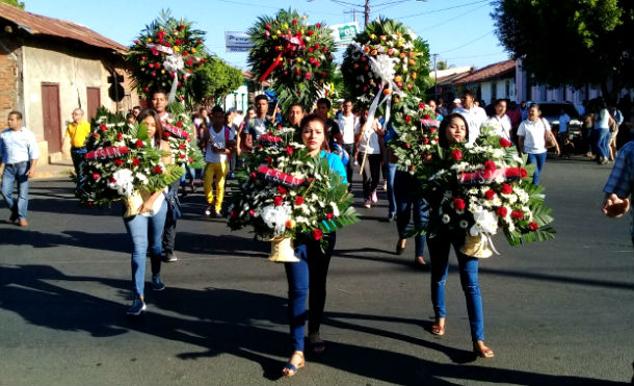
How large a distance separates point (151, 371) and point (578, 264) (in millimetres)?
5125

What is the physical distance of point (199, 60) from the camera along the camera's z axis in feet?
32.2

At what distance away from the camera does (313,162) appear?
15.5ft

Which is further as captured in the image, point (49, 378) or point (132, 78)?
point (132, 78)

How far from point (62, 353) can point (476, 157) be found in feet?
11.1

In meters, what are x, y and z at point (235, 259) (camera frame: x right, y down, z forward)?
(-1.01, 0.83, 8.42)

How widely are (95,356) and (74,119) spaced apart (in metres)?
9.88

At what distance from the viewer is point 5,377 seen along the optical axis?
4641 millimetres

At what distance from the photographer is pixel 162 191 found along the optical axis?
20.9ft

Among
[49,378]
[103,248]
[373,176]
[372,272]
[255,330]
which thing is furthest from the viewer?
[373,176]

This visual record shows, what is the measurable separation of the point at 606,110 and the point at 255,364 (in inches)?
745

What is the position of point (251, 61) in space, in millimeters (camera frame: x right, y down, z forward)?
(-901, -1788, 9250)

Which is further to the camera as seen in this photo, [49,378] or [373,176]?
[373,176]

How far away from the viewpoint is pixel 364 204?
1275 centimetres

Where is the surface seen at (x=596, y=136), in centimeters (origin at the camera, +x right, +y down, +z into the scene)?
(883, -178, 2144)

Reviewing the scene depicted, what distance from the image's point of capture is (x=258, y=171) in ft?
15.7

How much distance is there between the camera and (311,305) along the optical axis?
16.8ft

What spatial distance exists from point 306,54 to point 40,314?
4718mm

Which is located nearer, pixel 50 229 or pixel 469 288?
pixel 469 288

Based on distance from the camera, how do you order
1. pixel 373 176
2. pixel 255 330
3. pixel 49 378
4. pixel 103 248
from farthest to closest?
1. pixel 373 176
2. pixel 103 248
3. pixel 255 330
4. pixel 49 378

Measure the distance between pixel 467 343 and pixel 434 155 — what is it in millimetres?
1470

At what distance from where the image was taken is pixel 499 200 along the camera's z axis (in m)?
4.66

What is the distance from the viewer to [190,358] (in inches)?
197
